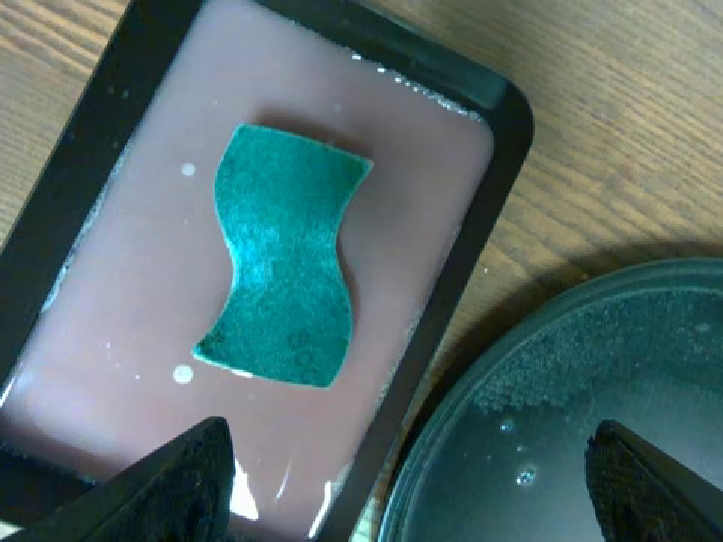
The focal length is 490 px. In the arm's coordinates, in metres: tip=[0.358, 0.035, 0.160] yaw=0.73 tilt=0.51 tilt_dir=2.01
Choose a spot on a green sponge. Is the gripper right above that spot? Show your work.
Green sponge: at (289, 178)
Where the gripper would land: (360, 344)
Error right in the picture: about -0.034 m
Error up in the picture: about 0.080 m
Picture right, in the arm's axes = (cos(yaw), sin(yaw)) = (cos(0.73), sin(0.73)) = (0.745, 0.667)
Picture up, in the arm's axes = (-sin(yaw), cos(yaw)) = (-0.667, 0.745)
Move = error right * picture right + error up * picture up = -0.034 * (0.745, 0.667) + 0.080 * (-0.667, 0.745) = (-0.079, 0.037) m
New position = tip + move = (0.358, 0.035) + (-0.079, 0.037) = (0.279, 0.072) m
Length of the move = sqrt((-0.079)^2 + 0.037^2) = 0.087 m
Lined up (within 0.02 m)? 0.087 >= 0.02, so no
